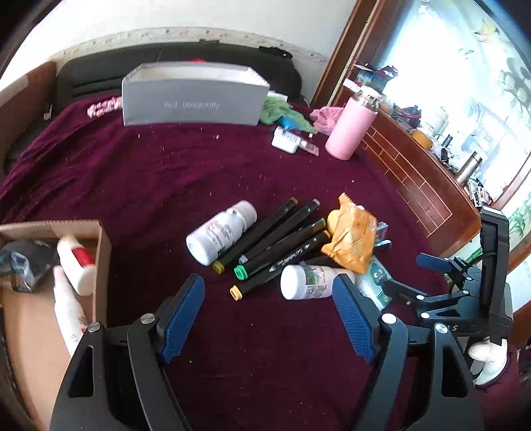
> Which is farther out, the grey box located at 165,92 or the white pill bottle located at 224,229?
grey box
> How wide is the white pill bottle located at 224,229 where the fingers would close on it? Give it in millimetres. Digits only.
33
